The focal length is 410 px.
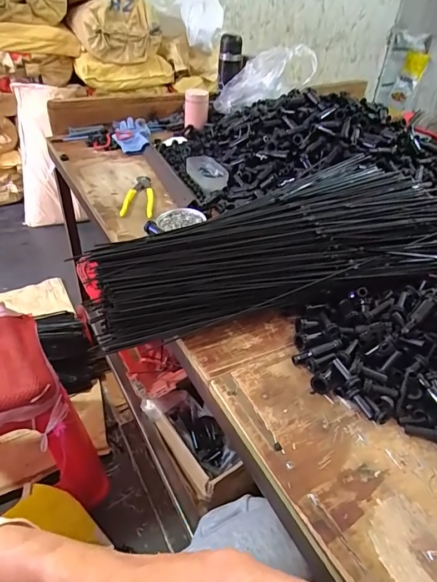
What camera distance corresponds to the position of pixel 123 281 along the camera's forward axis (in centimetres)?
51.2

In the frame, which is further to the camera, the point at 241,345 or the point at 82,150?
the point at 82,150

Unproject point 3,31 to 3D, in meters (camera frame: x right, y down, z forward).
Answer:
(-0.918, -1.105, 1.736)

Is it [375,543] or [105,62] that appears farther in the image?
[105,62]

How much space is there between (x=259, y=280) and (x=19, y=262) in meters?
1.497

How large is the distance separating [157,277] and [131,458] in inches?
32.54

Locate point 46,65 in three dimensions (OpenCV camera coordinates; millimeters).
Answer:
(-801, -1052, 1901)

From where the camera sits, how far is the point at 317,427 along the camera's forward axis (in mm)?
448

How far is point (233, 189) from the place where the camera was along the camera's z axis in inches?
33.10

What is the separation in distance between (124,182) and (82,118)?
1.028 feet

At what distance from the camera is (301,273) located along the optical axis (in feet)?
1.824

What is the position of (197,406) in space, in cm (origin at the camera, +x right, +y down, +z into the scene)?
(-5.6, 30.2, 106.7)

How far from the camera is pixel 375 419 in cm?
45.1

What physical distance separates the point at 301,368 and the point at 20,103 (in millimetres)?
1883

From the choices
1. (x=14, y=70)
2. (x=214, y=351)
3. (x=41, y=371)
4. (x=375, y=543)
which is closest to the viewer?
(x=375, y=543)

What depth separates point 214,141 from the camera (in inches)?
39.96

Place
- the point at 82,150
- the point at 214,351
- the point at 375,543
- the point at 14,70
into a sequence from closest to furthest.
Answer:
1. the point at 375,543
2. the point at 214,351
3. the point at 82,150
4. the point at 14,70

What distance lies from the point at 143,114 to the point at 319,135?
1.757 ft

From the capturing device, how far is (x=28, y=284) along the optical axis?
1.663m

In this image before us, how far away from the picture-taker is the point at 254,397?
1.549 ft

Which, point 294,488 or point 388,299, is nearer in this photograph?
point 294,488

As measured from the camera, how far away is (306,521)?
37.6 centimetres

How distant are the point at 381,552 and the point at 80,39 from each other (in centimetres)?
211.0
